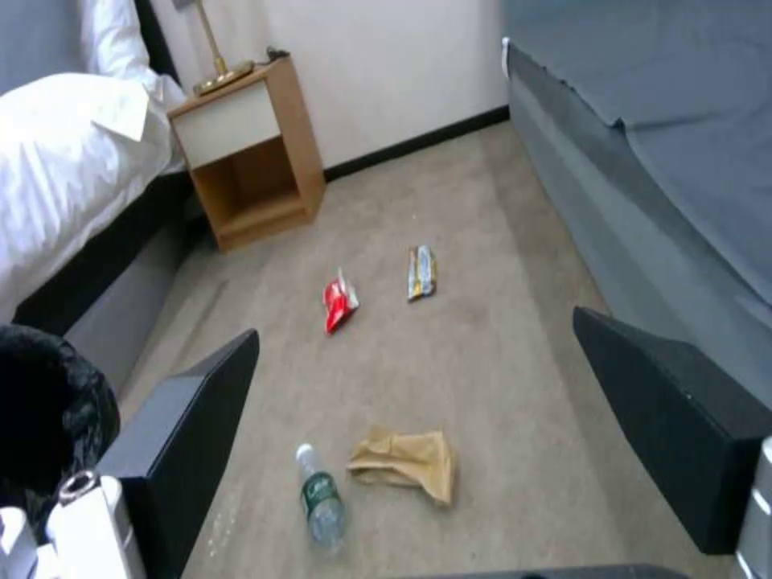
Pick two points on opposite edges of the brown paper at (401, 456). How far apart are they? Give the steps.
Physical size ≈ 16.2 cm
Edges: (357, 444), (453, 471)
Size in the image = √((453 - 357)² + (471 - 444)²) = 100 px
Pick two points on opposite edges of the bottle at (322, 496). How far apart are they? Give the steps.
Physical size ≈ 5.6 cm
Edges: (302, 503), (338, 492)
Size in the image = √((338 - 302)² + (503 - 492)²) = 38 px
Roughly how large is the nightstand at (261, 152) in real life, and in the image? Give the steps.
Physical size ≈ 47.8 cm
Edges: (192, 176), (312, 135)
Size in the image = √((312 - 192)² + (176 - 135)²) = 127 px
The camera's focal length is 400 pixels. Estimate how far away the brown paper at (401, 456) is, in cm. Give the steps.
Distance = focal length × physical size / size in the image = 400 × 16.2 / 100 = 64.8 cm
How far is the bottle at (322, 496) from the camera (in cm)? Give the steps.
Distance = focal length × physical size / size in the image = 400 × 5.6 / 38 = 58.9 cm
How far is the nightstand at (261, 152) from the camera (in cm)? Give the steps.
Distance = focal length × physical size / size in the image = 400 × 47.8 / 127 = 150.6 cm
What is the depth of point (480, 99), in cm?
162.8
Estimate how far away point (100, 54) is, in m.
1.398
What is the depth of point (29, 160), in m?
0.942
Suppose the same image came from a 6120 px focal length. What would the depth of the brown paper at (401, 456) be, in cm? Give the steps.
Distance = focal length × physical size / size in the image = 6120 × 16.2 / 100 = 991.4 cm
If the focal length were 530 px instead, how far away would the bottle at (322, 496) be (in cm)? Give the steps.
Distance = focal length × physical size / size in the image = 530 × 5.6 / 38 = 78.1 cm
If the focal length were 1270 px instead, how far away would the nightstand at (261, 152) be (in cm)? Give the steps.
Distance = focal length × physical size / size in the image = 1270 × 47.8 / 127 = 478.0 cm
